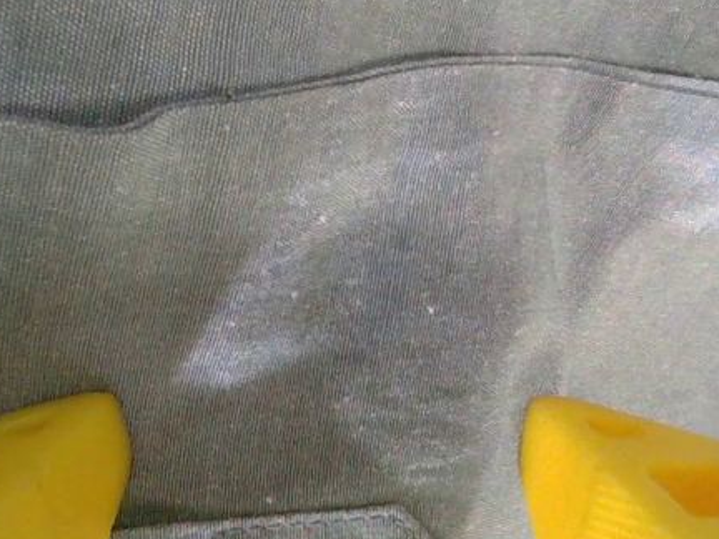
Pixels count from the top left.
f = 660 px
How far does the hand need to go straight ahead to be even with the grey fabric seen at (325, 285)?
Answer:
The grey fabric seen at (325, 285): 15 mm.
